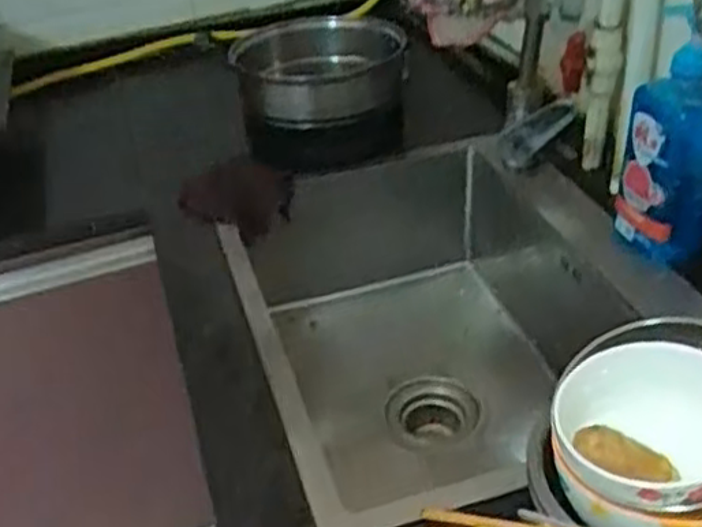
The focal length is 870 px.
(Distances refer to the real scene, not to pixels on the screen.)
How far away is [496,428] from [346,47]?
0.56m

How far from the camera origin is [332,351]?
120.3 centimetres

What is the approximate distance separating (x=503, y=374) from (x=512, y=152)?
12.18 inches

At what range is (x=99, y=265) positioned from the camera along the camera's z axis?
1.19m

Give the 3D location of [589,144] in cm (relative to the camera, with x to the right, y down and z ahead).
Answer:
(29.3, -14.7, 106.9)

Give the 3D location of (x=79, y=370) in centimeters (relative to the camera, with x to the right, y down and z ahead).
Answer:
(-42.4, 16.8, 135.2)

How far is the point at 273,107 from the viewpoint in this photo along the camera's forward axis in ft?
3.70

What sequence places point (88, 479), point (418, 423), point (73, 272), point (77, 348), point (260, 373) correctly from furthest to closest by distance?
point (88, 479)
point (77, 348)
point (73, 272)
point (418, 423)
point (260, 373)

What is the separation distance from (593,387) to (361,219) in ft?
2.22

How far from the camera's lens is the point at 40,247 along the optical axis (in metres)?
1.12

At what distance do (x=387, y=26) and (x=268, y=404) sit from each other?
0.64 meters

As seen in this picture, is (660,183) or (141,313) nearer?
(660,183)

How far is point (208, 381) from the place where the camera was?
92.0cm

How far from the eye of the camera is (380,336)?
47.47 inches

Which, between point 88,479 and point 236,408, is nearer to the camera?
point 236,408

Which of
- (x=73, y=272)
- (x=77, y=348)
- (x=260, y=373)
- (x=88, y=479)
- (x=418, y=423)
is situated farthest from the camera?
(x=88, y=479)

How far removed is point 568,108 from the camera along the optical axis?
1002mm

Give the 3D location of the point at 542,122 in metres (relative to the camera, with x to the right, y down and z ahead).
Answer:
(0.222, -0.164, 1.004)

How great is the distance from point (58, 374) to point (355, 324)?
0.49 meters

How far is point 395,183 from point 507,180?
170mm

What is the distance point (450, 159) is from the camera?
120.9cm

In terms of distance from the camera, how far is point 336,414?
121.8 centimetres
